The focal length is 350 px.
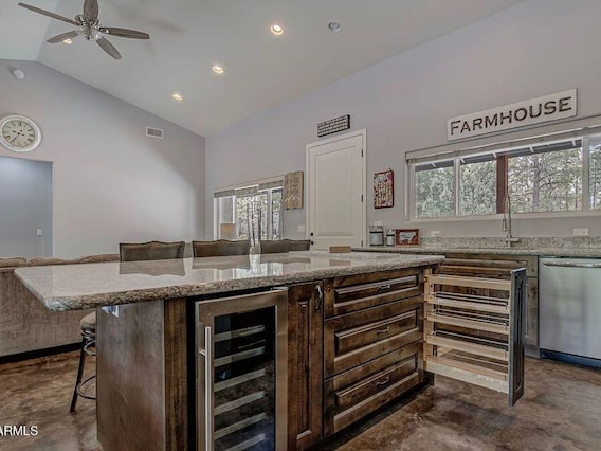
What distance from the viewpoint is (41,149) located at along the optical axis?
6.05 m

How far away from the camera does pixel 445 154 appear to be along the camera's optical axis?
4034 millimetres

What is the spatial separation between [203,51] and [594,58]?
14.5 feet

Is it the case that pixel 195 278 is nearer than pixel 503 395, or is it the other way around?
pixel 195 278

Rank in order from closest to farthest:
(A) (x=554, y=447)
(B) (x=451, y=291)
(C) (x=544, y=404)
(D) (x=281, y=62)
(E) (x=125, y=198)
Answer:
1. (A) (x=554, y=447)
2. (C) (x=544, y=404)
3. (B) (x=451, y=291)
4. (D) (x=281, y=62)
5. (E) (x=125, y=198)

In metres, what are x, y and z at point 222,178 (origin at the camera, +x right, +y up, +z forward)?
(-1.64, 0.99, 7.46)

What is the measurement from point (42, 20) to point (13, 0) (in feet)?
1.93

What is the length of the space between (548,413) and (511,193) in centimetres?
222

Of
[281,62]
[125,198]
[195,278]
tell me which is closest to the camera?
[195,278]

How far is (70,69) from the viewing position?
612cm

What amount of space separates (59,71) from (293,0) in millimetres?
4900

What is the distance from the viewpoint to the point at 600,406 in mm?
2144

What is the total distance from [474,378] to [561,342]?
53.4 inches

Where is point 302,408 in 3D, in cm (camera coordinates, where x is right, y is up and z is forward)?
(1, -78, 151)

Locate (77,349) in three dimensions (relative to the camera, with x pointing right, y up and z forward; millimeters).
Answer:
(-2054, -1147, 3251)

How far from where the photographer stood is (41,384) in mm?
2477

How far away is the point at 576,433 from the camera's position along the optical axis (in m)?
1.85

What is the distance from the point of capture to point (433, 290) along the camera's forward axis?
2.32 meters

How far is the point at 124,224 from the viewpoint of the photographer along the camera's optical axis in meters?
6.85

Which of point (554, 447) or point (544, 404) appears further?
point (544, 404)

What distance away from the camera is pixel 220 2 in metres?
3.96

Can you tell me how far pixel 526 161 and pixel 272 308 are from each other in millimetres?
3337

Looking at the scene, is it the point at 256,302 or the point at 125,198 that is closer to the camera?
the point at 256,302
